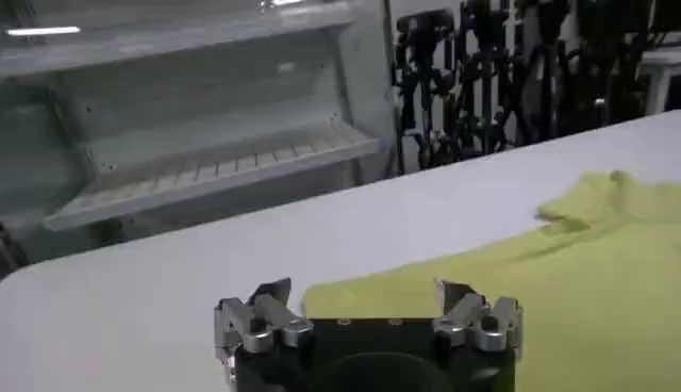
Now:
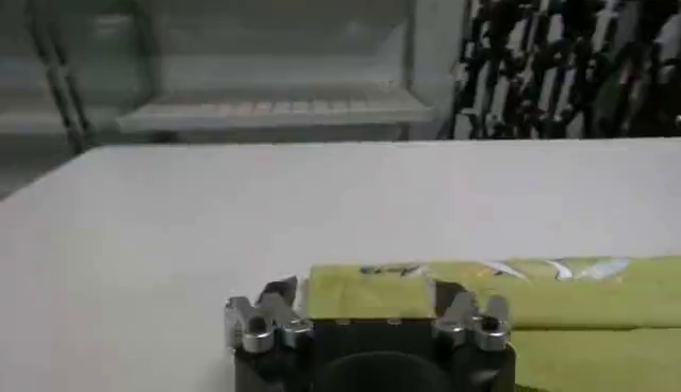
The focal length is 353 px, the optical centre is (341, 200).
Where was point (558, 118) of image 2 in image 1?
[494, 122]
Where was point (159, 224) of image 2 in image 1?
[99, 361]
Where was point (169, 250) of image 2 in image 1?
out of view
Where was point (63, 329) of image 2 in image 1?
out of view
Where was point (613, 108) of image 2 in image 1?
[539, 102]
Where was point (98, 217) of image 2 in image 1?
[16, 372]
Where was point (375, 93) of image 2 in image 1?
[318, 133]
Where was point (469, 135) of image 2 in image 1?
[418, 156]
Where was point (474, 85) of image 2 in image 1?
[411, 108]
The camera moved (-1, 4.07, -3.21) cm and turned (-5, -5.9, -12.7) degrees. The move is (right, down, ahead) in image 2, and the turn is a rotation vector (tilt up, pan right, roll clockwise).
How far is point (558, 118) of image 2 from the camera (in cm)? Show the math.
Match in image 1: (494, 122)
Lens distortion: small
Corrected for the turn = (494, 122) rotated by (5, 5.9, 12.7) degrees = (561, 127)
Shift in y = 127 - 118 = 9 px, too small to triangulate
Estimated depth: about 129.4 cm
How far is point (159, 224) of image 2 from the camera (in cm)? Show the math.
Match in image 1: (99, 361)
Lens distortion: small
Corrected for the turn = (99, 361) rotated by (5, 5.9, 12.7) degrees = (132, 269)
Shift in y = 269 - 224 = 45 px
Pixels from centre = 269 - 200 = 69 px
Depth = (focal length * move down - pixels from centre * move ahead) / shift = (353 * 4.07 - 69 * (-3.21)) / 45 = (1436.71 - (-221.49)) / 45 = 1658.2 / 45 = 36.8 cm
